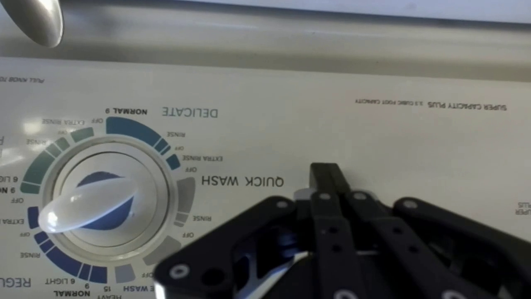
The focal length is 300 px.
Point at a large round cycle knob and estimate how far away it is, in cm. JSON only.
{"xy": [99, 203], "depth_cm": 14.1}
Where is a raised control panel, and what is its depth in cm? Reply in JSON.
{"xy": [290, 104], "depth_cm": 18.4}
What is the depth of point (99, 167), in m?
0.169
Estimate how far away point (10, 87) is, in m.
0.175
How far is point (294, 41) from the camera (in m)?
0.203
